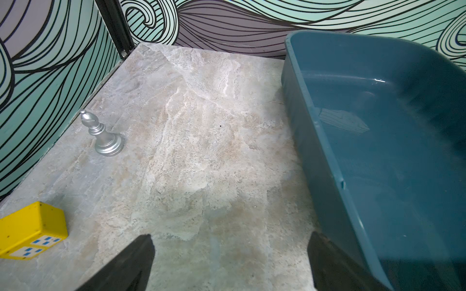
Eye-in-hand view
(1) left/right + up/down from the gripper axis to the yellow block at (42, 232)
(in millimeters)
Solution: To center the yellow block at (42, 232) on the tool axis, the gripper moves 149 millimeters to the left and 27 millimeters down.
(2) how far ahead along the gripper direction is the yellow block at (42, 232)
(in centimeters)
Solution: Something like 2.4 centimeters.
